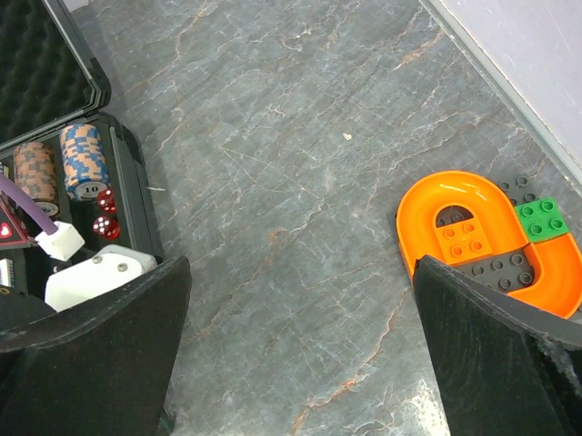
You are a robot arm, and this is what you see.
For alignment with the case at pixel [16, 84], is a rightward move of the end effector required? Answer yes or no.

No

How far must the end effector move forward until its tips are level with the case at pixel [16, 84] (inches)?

Ignoring sideways offset, the case at pixel [16, 84] is ahead of the fingertips along the tool axis by 11.1 in.

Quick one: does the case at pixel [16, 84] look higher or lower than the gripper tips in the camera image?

In the camera image, the case at pixel [16, 84] appears higher than the gripper tips.

